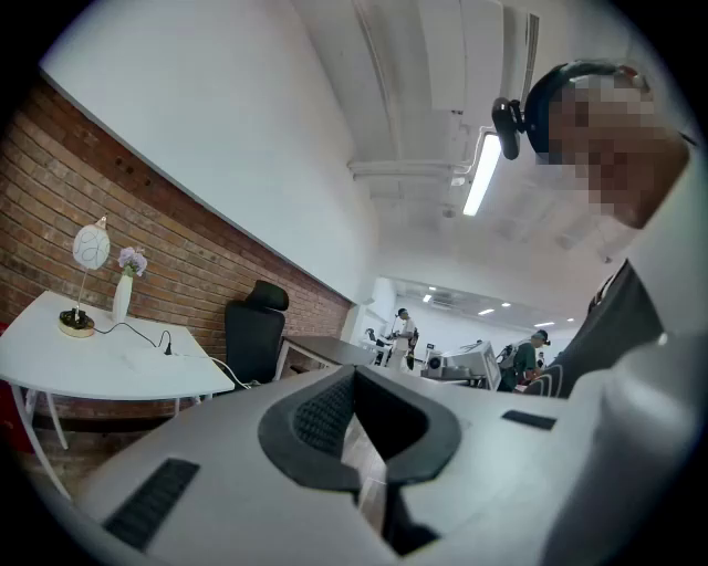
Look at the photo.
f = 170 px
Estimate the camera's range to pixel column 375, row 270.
The camera is 322 centimeters from pixel column 375, row 270.

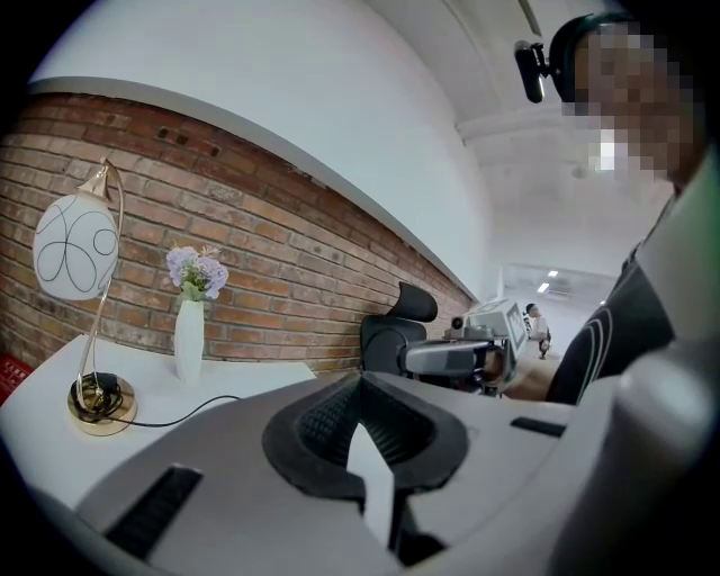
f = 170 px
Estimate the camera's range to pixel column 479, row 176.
The camera is 164 centimeters from pixel column 479, row 176.

